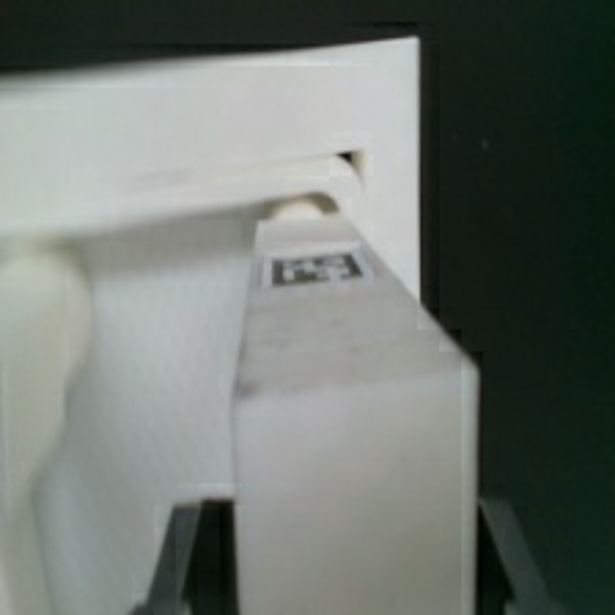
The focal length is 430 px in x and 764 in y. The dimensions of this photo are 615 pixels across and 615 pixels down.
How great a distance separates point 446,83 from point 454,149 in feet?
0.053

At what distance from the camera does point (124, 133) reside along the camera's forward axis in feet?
0.487

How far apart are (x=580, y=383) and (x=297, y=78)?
0.526 ft

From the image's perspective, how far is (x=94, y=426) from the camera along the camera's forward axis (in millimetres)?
188

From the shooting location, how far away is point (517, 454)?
0.211m

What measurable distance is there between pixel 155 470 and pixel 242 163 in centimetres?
9.2

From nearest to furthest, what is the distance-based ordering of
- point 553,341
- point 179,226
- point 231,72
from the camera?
point 231,72 < point 179,226 < point 553,341

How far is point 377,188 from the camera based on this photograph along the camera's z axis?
160 millimetres

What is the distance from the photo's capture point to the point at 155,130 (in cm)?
14.9

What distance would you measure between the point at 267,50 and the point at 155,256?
0.067 m

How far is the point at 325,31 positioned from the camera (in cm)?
17.7

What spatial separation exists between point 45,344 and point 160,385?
51 millimetres

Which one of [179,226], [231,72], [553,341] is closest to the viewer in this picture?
[231,72]

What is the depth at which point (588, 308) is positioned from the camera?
205mm

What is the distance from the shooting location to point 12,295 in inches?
5.76

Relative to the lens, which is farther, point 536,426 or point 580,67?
point 536,426

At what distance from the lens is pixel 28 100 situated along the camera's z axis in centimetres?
14.4

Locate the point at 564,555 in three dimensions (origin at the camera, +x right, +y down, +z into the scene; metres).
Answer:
(0.128, 0.073, 0.221)

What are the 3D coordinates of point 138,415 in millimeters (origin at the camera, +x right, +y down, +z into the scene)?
(-76, 28, 190)

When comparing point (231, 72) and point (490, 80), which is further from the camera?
point (490, 80)

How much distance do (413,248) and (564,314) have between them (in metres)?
0.091

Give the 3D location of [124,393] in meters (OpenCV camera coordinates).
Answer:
(-0.081, 0.022, 0.188)

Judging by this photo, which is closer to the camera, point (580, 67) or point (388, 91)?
point (388, 91)
